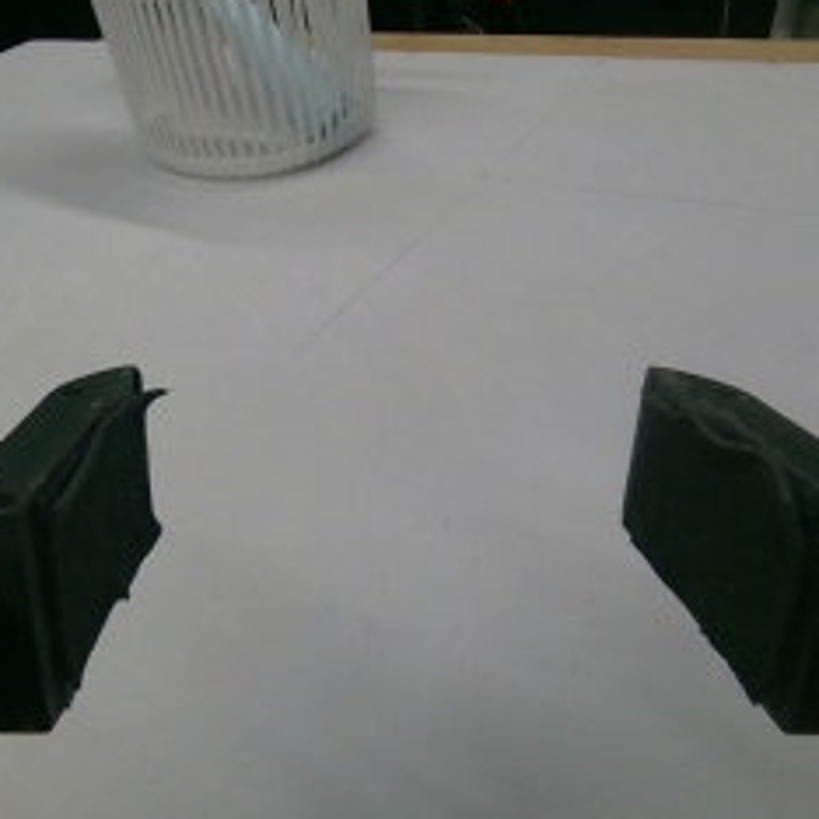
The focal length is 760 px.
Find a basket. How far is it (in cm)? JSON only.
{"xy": [236, 75], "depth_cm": 31.7}
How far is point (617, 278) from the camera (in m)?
0.247
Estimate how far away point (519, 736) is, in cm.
14.2
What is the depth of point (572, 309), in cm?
23.8
